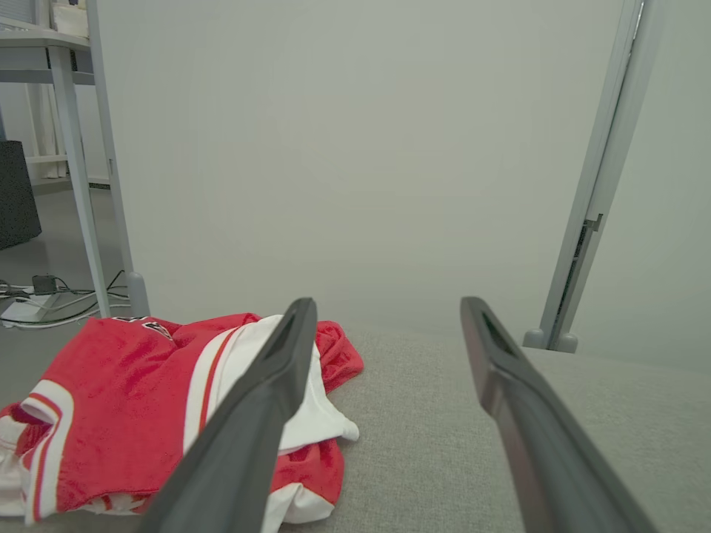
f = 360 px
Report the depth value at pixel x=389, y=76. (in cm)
approximately 67cm
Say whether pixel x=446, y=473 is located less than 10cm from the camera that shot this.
nope
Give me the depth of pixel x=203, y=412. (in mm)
approximately 231mm
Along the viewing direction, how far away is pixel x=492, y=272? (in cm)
approximately 74cm
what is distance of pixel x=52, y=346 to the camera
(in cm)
approximately 109cm
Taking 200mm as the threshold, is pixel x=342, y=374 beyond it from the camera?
yep
